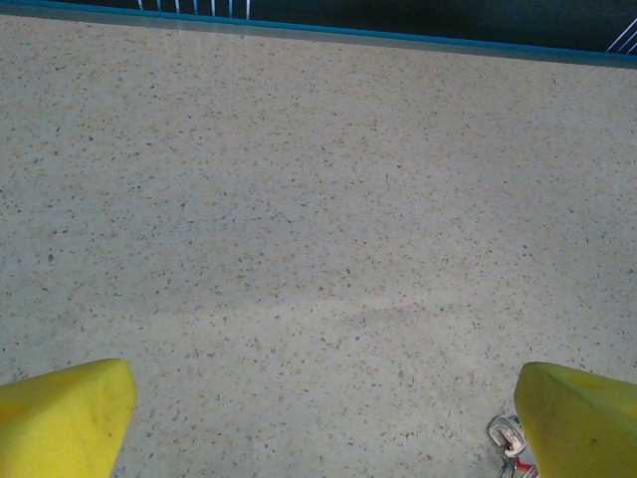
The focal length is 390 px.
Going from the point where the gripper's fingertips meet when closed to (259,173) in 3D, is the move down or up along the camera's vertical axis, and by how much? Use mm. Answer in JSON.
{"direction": "up", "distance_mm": 89}

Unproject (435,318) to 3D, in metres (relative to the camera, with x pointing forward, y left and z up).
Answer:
(0.299, -0.091, -0.062)

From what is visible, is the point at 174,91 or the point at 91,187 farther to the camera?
the point at 174,91

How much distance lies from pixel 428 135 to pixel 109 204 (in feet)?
0.96

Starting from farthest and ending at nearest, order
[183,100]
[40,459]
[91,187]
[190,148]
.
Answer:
1. [183,100]
2. [190,148]
3. [91,187]
4. [40,459]

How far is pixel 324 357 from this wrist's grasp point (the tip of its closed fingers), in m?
0.18

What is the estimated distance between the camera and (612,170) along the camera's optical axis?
0.42 metres

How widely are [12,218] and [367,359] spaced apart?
27.1cm

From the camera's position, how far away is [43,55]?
1.119 feet

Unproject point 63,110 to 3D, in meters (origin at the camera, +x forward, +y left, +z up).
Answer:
(0.319, 0.213, 0.107)

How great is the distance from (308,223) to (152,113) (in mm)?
168

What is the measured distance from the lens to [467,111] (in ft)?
1.36

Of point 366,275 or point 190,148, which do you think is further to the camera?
point 190,148

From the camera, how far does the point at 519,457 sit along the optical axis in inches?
10.37

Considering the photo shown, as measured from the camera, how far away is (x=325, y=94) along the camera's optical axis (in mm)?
385

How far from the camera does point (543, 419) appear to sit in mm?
83

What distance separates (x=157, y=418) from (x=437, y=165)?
30.9 cm

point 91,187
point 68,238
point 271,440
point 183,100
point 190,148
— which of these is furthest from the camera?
point 183,100

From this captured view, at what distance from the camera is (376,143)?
0.37 m

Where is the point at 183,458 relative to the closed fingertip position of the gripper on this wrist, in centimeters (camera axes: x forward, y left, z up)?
(13.5, 8.1, -9.6)

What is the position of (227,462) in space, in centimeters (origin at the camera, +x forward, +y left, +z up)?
(23.1, 5.5, -13.5)

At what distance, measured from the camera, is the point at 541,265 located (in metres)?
0.34

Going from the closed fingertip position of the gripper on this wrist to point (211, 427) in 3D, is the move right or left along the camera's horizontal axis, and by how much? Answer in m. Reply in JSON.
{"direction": "left", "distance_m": 0.067}

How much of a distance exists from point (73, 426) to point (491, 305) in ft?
1.00

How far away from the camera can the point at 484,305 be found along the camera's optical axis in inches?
12.30

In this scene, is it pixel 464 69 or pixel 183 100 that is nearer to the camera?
pixel 183 100

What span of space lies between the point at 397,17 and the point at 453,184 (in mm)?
236
